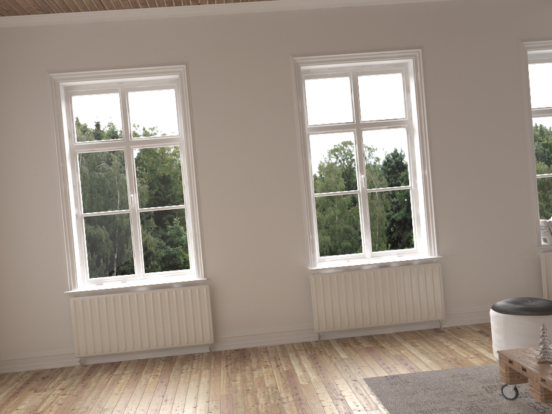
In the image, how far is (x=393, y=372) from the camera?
156 inches

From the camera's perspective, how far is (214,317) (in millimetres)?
4876

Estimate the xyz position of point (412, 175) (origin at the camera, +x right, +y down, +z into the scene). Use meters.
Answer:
(1.31, -0.30, 5.21)

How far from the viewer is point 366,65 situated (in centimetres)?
517

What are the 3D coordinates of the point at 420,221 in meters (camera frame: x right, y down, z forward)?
(1.39, 0.14, 5.22)

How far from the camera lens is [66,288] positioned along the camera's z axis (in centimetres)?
474

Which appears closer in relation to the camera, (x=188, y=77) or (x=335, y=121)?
(x=188, y=77)

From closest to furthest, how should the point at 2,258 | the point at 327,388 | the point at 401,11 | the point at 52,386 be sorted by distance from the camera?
the point at 327,388 → the point at 52,386 → the point at 2,258 → the point at 401,11

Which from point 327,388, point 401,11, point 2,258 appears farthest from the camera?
point 401,11

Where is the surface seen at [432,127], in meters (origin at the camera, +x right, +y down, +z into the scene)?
(1.45, -0.73, 5.04)

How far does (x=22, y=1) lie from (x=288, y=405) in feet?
12.2

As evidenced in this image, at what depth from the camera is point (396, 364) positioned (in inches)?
162

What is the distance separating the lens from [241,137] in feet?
16.0

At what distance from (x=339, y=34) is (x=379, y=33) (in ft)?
1.23

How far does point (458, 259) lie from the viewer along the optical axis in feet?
16.7

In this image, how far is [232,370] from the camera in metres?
4.27

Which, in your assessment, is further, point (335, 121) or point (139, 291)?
point (335, 121)

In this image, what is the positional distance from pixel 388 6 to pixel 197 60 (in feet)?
5.96

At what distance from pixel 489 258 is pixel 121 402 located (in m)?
3.49

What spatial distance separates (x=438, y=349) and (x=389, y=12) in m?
3.02

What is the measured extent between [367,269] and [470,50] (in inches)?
88.8

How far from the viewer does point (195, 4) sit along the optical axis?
473 centimetres

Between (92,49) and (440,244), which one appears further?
(440,244)
